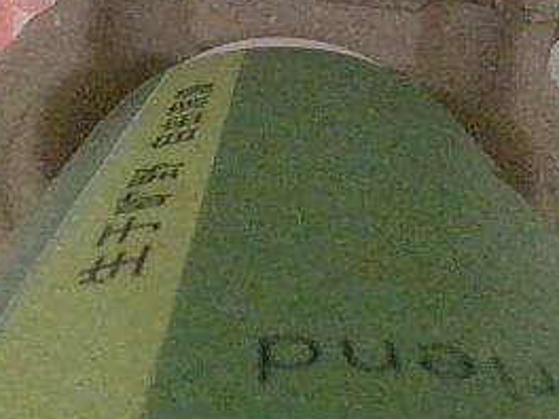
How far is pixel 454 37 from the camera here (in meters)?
0.158

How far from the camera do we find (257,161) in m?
0.093

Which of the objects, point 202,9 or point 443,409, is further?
point 202,9

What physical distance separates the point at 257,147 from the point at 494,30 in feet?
0.256

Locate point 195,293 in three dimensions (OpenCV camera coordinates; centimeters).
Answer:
(-0.7, 0.7, 6.8)

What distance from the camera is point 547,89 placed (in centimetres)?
16.0

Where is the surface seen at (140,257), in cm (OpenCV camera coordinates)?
(-1.3, 0.4, 7.7)

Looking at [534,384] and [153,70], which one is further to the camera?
[153,70]

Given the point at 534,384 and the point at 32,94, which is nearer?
the point at 534,384

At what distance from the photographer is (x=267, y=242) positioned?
0.075m

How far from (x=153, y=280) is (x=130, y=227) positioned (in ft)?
0.046

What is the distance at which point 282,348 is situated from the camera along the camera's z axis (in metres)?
0.061

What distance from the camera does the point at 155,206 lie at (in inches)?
3.40

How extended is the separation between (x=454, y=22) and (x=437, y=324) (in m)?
0.104

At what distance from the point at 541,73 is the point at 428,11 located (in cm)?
2.5

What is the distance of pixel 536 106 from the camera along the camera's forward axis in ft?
0.530

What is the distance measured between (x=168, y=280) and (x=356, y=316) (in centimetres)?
1.7

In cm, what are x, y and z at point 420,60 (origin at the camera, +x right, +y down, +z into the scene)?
(2.7, -2.8, 15.9)

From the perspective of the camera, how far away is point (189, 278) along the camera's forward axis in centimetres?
7.0

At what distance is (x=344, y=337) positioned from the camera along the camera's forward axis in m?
0.062
